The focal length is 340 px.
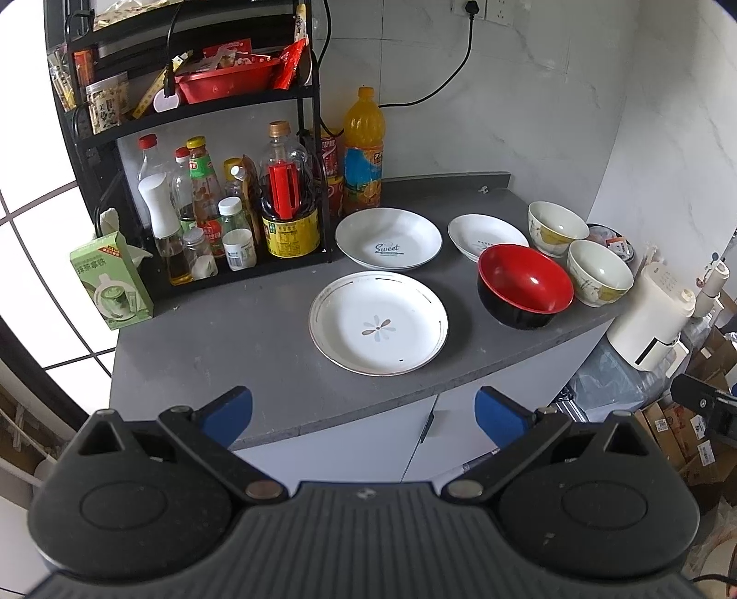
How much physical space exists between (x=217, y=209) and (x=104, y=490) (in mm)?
550

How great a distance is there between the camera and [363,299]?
53.3cm

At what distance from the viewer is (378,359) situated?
18.05 inches

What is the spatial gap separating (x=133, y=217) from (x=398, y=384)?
606mm

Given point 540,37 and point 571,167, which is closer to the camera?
point 540,37

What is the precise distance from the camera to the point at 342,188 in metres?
0.673

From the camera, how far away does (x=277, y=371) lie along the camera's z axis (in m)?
0.442

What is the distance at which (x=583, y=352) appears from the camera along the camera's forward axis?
663 millimetres

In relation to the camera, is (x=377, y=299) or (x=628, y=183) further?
(x=628, y=183)

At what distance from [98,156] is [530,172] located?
107.6cm

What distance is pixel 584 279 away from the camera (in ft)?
1.688

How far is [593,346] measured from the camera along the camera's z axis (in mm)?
665

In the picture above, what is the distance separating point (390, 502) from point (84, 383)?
4.317 ft

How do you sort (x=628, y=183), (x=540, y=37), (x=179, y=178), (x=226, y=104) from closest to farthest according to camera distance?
(x=226, y=104), (x=179, y=178), (x=540, y=37), (x=628, y=183)

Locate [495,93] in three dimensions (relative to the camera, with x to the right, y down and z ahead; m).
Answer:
(0.317, -0.516, 0.681)

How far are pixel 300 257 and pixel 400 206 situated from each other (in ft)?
0.990

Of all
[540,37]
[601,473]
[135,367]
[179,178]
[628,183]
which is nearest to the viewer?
[601,473]

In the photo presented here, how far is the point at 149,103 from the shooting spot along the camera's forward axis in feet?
1.298

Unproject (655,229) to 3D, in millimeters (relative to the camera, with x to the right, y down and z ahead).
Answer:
(1013, -261, 858)

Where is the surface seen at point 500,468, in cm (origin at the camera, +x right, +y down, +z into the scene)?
(2.9, 3.6, 6.4)

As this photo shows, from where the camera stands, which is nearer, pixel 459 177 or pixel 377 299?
pixel 377 299

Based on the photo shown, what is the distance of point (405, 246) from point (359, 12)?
481mm

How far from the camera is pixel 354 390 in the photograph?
0.429m
